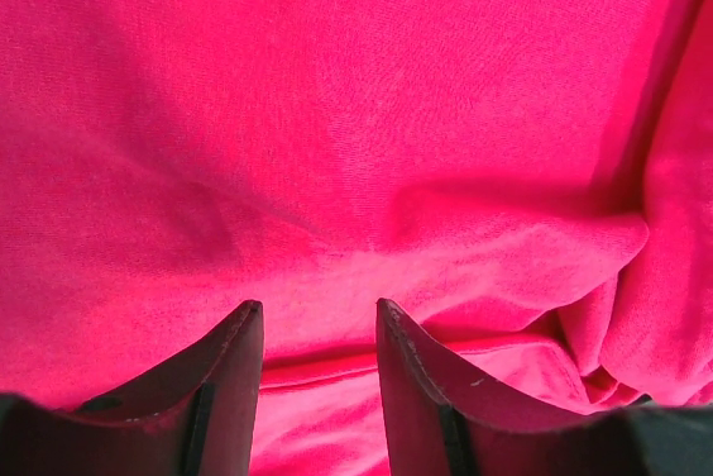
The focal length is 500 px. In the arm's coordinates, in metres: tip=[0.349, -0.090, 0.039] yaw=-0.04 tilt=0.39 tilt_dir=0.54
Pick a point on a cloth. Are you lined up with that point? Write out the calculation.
Cloth: pixel (158, 137)
Where the gripper would land: (301, 277)
Gap right in the image: about -0.034 m
Gap up in the image: about 0.056 m
Image right, in the arm's axes = (cos(yaw), sin(yaw)) = (cos(-0.04), sin(-0.04)) = (0.999, -0.040)
Image up, in the arm's axes = (-sin(yaw), cos(yaw)) = (0.040, 0.999)
Move = gap right * image right + gap up * image up = -0.034 * (0.999, -0.040) + 0.056 * (0.040, 0.999) = (-0.032, 0.057) m
Goal = tip + move = (0.349, -0.090) + (-0.032, 0.057) = (0.317, -0.033) m
Length of the move = sqrt((-0.032)^2 + 0.057^2) = 0.065 m
Lined up (within 0.02 m)? 0.065 >= 0.02, so no
